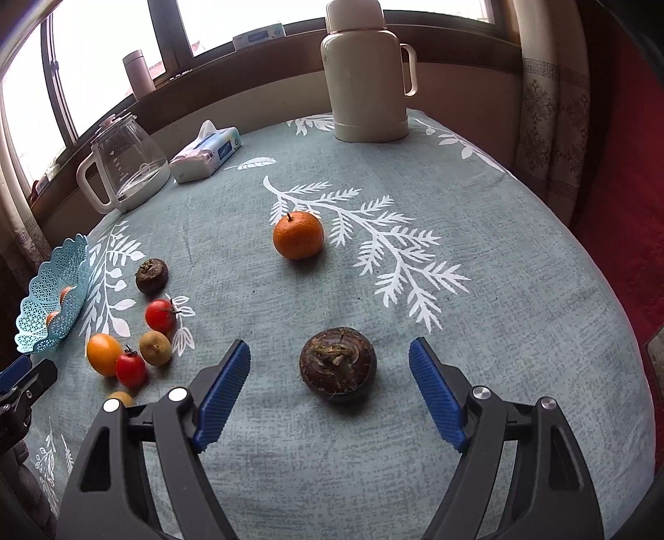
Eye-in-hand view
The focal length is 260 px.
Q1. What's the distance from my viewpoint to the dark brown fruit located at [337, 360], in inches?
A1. 4.8 in.

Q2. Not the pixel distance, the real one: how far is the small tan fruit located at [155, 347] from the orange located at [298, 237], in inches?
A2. 5.4 in.

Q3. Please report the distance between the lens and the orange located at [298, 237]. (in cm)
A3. 18.7 cm.

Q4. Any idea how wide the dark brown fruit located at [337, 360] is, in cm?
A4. 4.0 cm.

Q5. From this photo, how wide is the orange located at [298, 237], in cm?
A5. 3.9 cm.

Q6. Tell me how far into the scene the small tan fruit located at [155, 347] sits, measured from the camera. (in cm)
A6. 14.8 cm.

